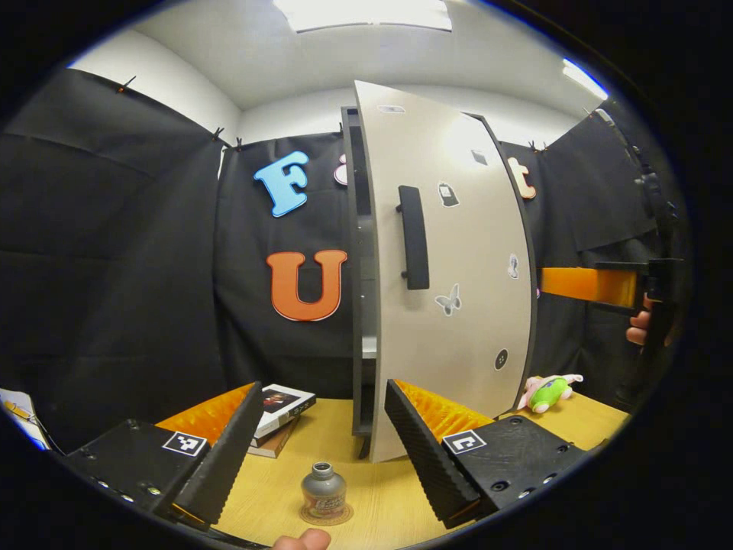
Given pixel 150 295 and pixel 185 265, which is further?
pixel 185 265

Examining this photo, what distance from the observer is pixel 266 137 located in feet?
3.90

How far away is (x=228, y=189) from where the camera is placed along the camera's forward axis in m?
0.89

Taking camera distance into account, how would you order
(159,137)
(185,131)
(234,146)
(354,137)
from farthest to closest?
(234,146) > (185,131) > (159,137) > (354,137)

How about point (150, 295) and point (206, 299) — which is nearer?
point (150, 295)

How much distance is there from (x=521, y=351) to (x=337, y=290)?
61.5 cm

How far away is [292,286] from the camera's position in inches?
33.28

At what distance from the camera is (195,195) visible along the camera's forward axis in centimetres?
75.5

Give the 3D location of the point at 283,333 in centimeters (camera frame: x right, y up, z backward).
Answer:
(-29.6, -24.4, -82.7)

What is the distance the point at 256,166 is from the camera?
95.0 centimetres

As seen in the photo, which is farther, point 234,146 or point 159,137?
point 234,146

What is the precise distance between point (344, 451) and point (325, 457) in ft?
0.17

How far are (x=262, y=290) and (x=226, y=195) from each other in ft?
1.69

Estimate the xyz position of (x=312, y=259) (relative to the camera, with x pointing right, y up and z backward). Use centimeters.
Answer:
(-19.5, 6.5, -86.9)

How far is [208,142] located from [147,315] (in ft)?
3.02

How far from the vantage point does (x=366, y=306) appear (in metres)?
0.43

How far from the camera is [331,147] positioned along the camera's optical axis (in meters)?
0.99

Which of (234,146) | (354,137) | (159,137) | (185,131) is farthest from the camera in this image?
(234,146)

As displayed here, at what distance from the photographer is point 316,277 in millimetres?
851

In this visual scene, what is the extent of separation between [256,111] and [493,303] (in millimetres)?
1952

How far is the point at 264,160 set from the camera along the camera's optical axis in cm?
95.8

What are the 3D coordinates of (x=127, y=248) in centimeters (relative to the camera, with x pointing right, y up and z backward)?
(-75.4, 10.0, -49.6)

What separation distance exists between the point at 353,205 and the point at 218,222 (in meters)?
0.73
